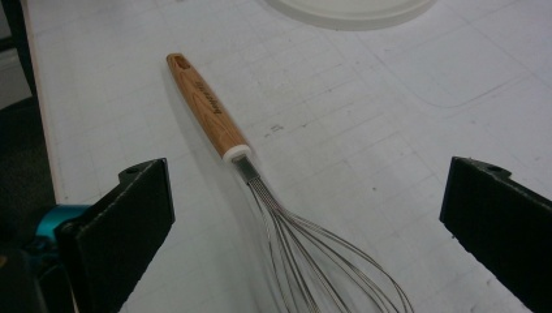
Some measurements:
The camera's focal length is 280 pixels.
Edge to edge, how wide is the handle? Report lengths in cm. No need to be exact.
2cm.
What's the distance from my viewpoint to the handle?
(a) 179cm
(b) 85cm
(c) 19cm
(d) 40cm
(c) 19cm
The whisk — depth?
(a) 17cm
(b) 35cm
(a) 17cm
